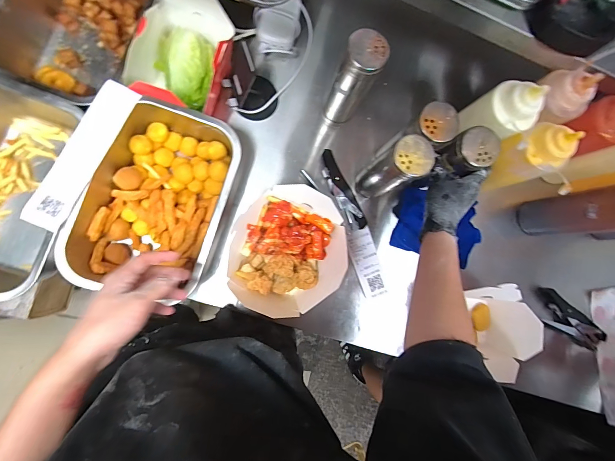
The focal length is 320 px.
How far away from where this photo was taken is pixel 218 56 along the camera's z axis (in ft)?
1.62

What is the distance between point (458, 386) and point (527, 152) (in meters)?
0.37

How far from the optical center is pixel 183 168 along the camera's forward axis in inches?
22.03

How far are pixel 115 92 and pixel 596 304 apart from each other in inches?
41.88

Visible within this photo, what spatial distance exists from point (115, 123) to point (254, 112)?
24.0 centimetres

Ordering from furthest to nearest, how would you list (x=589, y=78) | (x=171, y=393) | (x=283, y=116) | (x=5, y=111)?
1. (x=283, y=116)
2. (x=5, y=111)
3. (x=589, y=78)
4. (x=171, y=393)

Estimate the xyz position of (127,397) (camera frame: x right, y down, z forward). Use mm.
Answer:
(-177, 165, 313)

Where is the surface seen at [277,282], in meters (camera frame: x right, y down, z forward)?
(-0.055, 0.096, 0.578)

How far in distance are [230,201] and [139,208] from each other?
0.19m

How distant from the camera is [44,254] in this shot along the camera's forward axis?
1.537ft

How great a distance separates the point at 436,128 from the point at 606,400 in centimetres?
74.7

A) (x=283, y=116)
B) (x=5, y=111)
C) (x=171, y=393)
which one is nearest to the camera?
(x=171, y=393)

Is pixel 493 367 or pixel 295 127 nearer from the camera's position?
pixel 493 367

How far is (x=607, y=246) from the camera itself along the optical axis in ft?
2.64

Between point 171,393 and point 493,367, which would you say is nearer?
point 171,393

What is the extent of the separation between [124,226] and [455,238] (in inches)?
21.70

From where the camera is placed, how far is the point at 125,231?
56.5cm

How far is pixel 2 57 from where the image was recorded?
0.54 meters

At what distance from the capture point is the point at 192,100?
575 millimetres

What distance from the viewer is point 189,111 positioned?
20.47 inches

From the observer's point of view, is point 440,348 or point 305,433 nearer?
point 305,433

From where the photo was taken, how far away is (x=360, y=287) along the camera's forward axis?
2.071 feet

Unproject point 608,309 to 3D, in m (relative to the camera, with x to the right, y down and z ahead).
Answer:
(0.692, 0.183, 0.730)
